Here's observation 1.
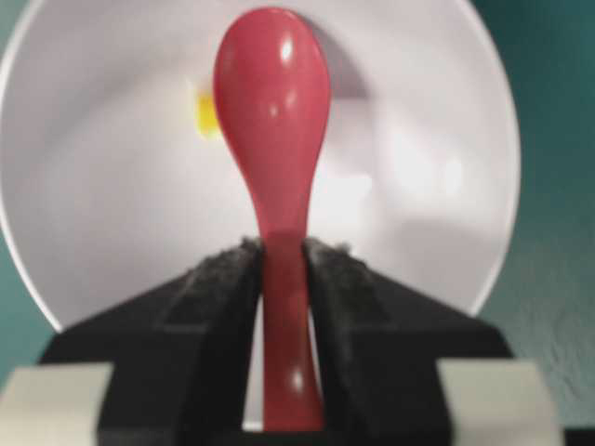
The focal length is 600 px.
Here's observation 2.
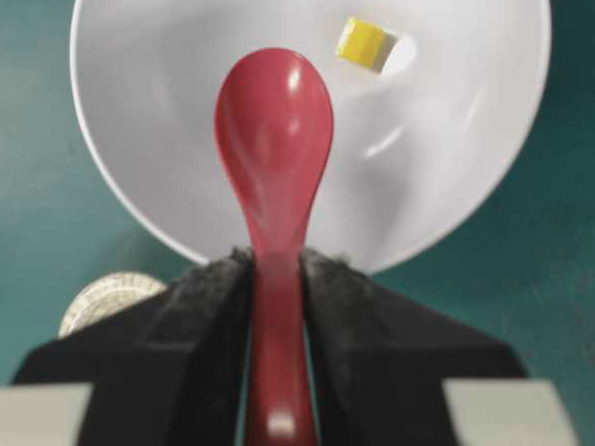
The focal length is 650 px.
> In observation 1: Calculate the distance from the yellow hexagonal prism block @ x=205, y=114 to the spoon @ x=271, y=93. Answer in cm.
around 5 cm
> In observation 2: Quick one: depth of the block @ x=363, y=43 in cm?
around 26 cm
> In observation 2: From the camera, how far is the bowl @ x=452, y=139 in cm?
around 24 cm
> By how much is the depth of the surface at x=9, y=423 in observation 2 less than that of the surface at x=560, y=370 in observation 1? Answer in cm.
18 cm
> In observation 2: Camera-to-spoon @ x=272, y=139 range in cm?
around 18 cm
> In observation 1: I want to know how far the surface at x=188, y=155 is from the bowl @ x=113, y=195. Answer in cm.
around 3 cm
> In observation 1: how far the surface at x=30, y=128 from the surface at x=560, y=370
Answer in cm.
around 23 cm
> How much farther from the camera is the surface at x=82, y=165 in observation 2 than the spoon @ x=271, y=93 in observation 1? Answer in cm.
12 cm
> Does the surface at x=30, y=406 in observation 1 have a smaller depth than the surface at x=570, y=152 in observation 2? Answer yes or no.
yes
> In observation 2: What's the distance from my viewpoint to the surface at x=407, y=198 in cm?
around 24 cm
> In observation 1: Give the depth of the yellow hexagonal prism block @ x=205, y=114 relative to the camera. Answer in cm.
around 22 cm
